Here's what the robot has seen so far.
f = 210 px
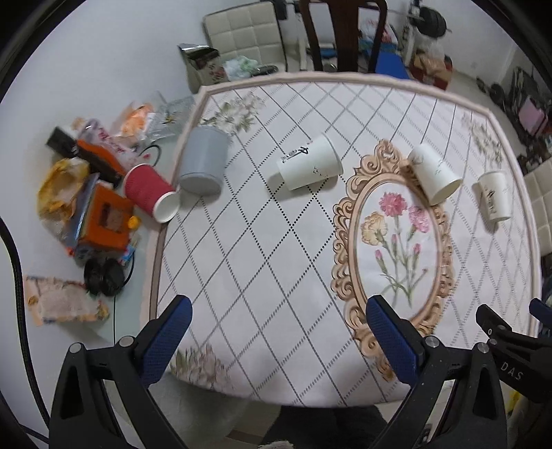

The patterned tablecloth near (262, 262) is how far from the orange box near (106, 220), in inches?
It comes to 13.4 inches.
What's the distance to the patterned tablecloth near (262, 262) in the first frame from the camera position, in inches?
Roughly 12.9 inches.
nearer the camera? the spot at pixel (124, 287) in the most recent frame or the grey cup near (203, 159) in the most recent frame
It's the grey cup near (203, 159) in the most recent frame.
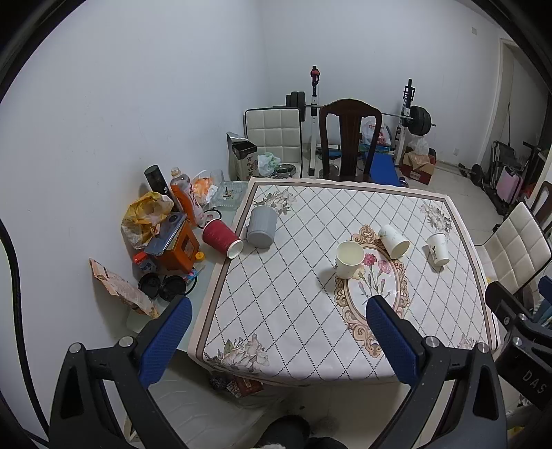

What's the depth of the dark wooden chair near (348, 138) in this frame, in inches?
It's roughly 49.9 inches from the lens.
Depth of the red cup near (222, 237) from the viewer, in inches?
The red cup near (222, 237) sits about 24.0 inches away.
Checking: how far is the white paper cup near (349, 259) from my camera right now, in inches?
Roughly 19.8 inches from the viewpoint.
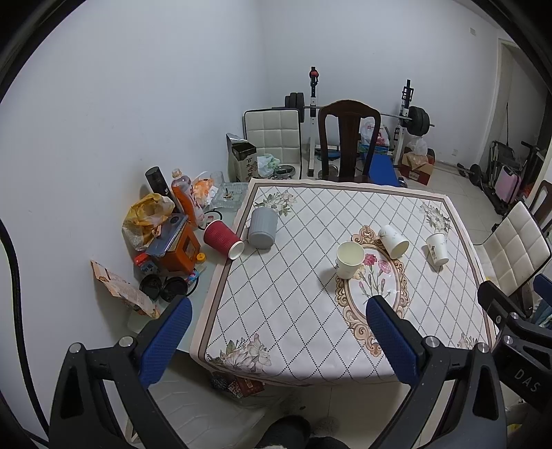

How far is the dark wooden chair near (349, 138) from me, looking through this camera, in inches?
50.1 inches or so.
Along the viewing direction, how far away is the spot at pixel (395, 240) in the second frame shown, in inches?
It's roughly 21.6 inches from the lens.
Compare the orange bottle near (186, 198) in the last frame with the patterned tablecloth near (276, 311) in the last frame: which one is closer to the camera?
The patterned tablecloth is the nearer one.
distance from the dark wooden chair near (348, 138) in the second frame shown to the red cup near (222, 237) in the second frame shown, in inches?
Roughly 44.3 inches.
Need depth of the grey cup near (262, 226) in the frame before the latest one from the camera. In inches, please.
It's roughly 24.2 inches from the lens.
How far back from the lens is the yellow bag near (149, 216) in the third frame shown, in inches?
The yellow bag near (149, 216) in the third frame shown sits about 22.5 inches away.
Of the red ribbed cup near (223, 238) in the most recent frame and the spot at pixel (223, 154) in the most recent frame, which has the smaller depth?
The red ribbed cup near (223, 238) in the most recent frame is nearer the lens.
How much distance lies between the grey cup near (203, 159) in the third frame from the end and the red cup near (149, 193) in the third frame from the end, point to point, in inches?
4.9 inches or so.
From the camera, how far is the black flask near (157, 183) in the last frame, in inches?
Somewhere near 23.2 inches.
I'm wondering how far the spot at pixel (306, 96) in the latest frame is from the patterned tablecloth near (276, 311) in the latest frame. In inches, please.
I'd say 90.2 inches.
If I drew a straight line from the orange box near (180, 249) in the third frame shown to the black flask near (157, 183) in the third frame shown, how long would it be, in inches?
Estimated: 9.2 inches.
